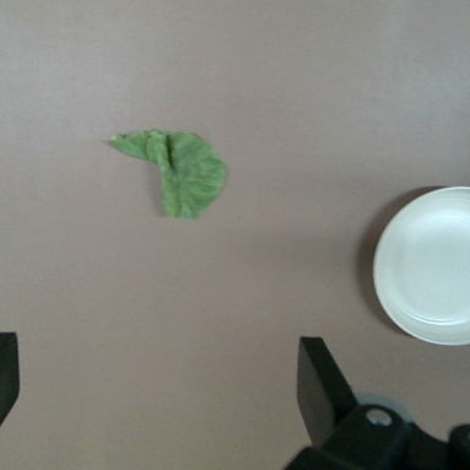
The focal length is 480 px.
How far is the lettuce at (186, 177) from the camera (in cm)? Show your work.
Real span ≈ 11.9 cm
Opposite edges: (149, 130), (209, 206)
Span in the image = √((209 - 149)² + (206 - 130)²) = 97 px
Depth = focal length · real span / span in the image = 480 · 11.9 / 97 = 58.9 cm
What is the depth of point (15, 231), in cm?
60.4
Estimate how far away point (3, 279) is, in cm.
61.1
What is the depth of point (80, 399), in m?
0.628
